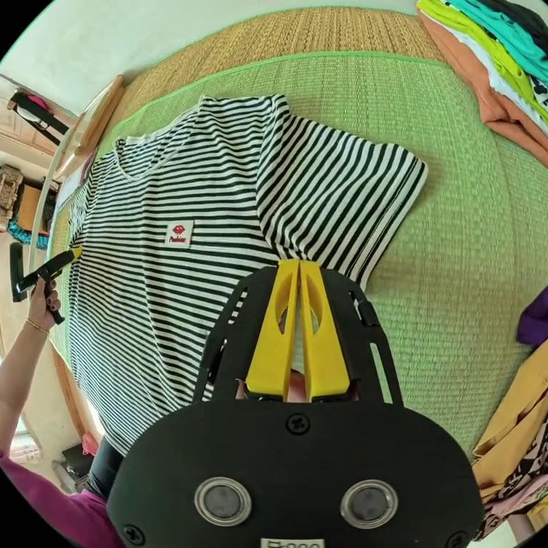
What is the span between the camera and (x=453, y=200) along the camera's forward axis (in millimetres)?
153

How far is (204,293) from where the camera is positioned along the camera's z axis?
0.814 feet

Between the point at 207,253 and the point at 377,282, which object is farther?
the point at 207,253

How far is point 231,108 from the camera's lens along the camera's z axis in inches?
9.86

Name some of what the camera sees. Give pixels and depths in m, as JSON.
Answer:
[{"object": "black striped short sleeve", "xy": [188, 219], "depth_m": 0.265}]

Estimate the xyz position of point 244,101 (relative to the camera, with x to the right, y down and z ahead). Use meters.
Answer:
(-0.053, -0.265, 0.242)

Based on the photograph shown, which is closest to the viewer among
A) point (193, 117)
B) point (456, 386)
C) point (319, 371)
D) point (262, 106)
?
point (319, 371)

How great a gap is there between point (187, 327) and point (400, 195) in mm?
305

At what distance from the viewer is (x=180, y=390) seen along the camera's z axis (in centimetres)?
24.9

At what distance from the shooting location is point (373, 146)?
0.183 metres

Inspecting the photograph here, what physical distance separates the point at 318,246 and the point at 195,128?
0.281 m

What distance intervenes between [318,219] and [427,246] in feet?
0.389

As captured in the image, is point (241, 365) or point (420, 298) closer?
point (241, 365)

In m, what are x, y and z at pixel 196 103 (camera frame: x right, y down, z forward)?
(-0.160, -0.324, 0.290)

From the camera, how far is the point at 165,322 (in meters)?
0.266

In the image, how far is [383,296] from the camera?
179 mm

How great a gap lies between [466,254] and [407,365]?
0.435 ft

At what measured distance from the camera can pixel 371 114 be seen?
18.8cm
